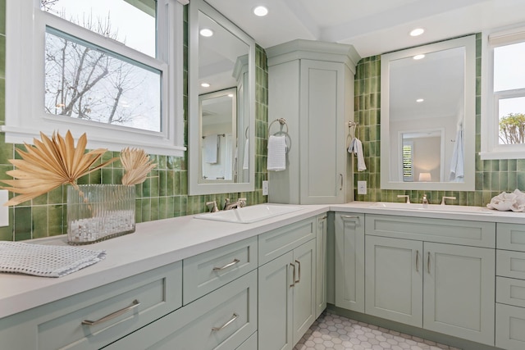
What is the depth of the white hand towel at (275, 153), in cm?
238.8
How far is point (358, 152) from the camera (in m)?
2.56
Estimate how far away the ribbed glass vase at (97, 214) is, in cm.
100.0
